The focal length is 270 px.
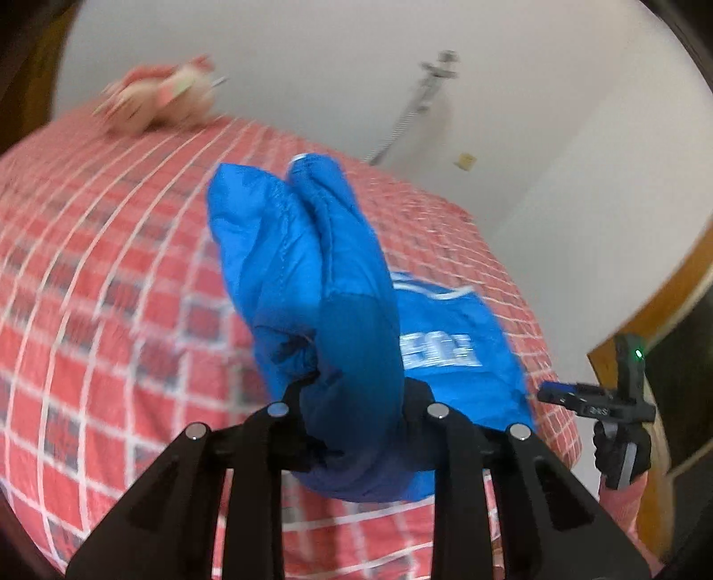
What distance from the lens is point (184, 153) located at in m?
0.388

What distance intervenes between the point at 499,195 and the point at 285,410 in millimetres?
1700

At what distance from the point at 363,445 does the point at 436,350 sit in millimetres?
234

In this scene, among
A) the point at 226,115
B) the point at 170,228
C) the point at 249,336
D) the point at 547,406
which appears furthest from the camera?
the point at 226,115

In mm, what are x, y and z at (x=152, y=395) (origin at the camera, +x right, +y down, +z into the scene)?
(-161, 80, 158)

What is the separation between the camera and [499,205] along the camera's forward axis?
1463 millimetres

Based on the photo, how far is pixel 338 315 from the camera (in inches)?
3.17

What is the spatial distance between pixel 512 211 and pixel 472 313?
4.862ft

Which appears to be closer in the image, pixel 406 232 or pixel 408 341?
pixel 408 341

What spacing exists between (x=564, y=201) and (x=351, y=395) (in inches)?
67.09

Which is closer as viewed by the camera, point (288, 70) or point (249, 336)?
point (249, 336)

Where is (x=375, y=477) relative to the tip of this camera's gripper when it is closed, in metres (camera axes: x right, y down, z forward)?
(0.006, 0.026, -0.055)

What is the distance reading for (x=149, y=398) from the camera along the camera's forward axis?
0.155m

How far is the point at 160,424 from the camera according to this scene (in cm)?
14.9

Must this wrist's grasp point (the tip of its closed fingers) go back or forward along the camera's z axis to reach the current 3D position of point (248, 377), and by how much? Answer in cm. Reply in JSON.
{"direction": "forward", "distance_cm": 8.7}

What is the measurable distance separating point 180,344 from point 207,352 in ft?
0.086

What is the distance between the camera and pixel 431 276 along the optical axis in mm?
516

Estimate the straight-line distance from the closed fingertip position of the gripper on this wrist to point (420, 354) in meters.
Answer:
0.157

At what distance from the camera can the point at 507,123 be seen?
3.470ft

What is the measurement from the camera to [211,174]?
385 mm

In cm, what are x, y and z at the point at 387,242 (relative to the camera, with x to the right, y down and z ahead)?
(5.5, -9.6, 51.5)

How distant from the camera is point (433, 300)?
37.0 cm

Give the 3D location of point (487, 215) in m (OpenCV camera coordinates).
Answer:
(0.797, -0.478, 1.506)

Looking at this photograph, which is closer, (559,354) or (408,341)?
(408,341)

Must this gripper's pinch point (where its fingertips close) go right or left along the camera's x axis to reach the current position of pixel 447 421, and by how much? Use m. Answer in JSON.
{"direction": "right", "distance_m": 0.026}

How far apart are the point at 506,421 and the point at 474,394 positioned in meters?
0.063

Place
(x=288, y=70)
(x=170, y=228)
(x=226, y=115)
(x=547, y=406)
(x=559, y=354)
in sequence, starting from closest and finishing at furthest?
(x=170, y=228) < (x=547, y=406) < (x=226, y=115) < (x=288, y=70) < (x=559, y=354)
